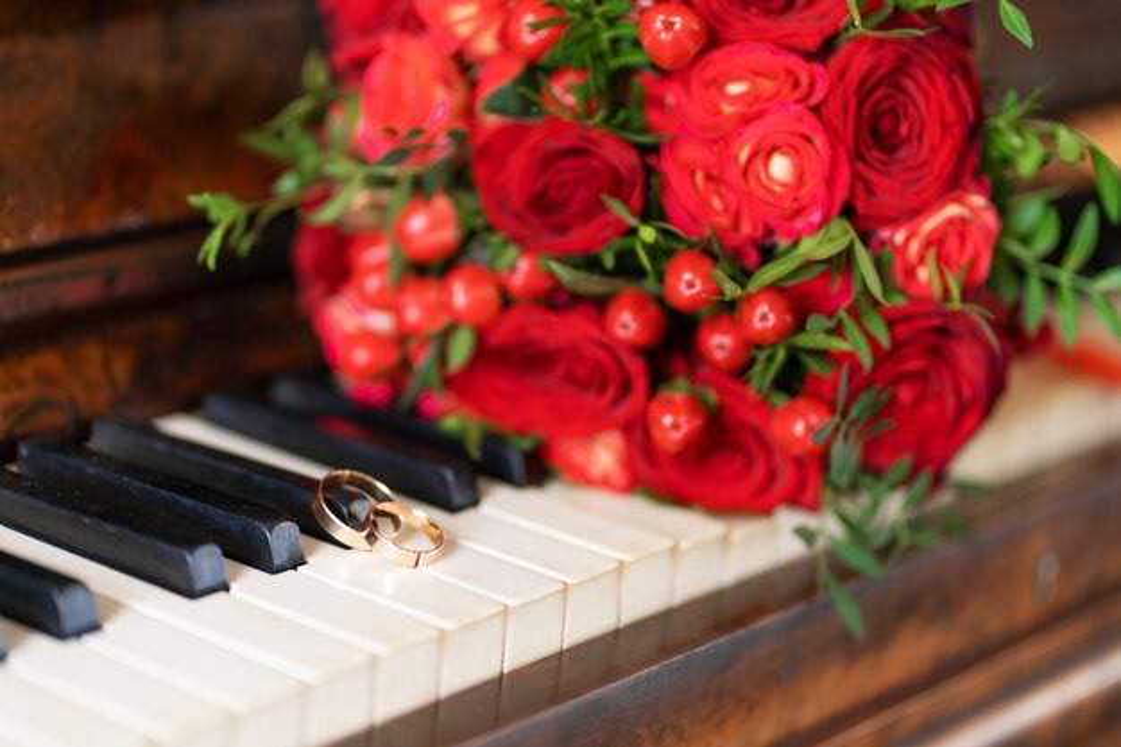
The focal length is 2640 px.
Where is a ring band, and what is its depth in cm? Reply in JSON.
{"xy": [339, 523], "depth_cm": 69.6}
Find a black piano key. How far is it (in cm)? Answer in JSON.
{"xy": [171, 500], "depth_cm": 70.1}
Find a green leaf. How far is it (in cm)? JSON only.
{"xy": [588, 280], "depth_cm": 74.0}
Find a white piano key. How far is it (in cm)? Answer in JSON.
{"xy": [475, 565], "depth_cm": 70.2}
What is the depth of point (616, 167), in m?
0.73
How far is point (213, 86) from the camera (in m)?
0.82
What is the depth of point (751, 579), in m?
0.77
